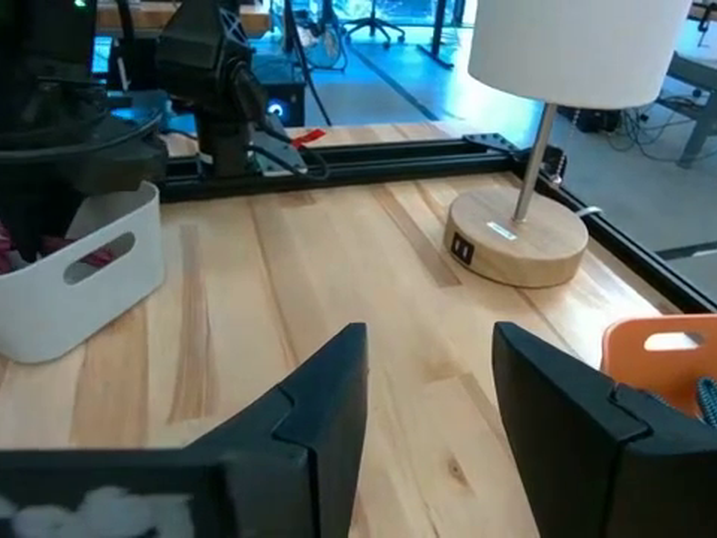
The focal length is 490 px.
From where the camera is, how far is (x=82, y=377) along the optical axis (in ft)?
1.113

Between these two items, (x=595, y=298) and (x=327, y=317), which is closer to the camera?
(x=327, y=317)

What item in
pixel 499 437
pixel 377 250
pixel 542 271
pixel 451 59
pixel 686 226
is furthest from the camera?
pixel 451 59

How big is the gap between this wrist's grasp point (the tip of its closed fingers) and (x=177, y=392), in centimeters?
27.1

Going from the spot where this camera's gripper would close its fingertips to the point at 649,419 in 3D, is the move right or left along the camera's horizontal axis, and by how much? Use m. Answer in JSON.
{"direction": "right", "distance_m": 0.021}

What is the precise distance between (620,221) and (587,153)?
2.842ft

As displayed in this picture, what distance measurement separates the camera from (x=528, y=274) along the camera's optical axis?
1.418ft

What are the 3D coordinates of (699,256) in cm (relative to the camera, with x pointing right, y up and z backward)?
(157.2, 5.9, -211.0)

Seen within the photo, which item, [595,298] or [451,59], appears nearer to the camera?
[595,298]

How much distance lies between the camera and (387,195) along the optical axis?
0.571 meters

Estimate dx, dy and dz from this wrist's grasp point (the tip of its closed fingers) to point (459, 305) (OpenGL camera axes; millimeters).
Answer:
(69, -14, -310)

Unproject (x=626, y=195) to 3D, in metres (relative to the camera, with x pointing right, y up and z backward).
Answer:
(1.481, 0.409, -2.566)

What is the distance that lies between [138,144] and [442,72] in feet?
13.717

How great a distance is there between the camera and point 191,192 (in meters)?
0.527

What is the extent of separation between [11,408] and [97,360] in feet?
0.176

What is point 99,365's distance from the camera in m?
0.348

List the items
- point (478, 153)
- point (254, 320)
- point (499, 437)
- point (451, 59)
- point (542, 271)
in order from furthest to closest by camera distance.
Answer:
point (451, 59)
point (478, 153)
point (542, 271)
point (254, 320)
point (499, 437)

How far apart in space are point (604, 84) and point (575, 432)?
13.11 inches

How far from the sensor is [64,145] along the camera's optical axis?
0.320 m

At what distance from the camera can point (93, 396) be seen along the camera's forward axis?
1.071 feet

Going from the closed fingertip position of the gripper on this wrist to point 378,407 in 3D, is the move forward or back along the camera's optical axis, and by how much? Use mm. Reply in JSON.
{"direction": "forward", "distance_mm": 221}

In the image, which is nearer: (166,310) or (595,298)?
(166,310)

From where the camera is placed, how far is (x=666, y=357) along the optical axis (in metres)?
0.310

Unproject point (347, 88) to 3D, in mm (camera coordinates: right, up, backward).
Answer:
(-75, 1300, -3515)

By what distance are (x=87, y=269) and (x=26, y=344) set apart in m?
0.062

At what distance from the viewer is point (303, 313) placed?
1.318 feet

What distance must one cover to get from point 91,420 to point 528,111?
11.866 ft
